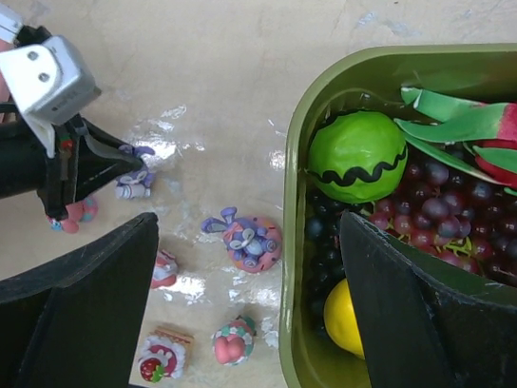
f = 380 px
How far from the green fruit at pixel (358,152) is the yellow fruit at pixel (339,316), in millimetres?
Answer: About 130 millimetres.
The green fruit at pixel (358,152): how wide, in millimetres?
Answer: About 77 millimetres.
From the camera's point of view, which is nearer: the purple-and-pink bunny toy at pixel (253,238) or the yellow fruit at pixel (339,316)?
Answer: The yellow fruit.
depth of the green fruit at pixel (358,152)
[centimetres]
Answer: About 28.6 centimetres.
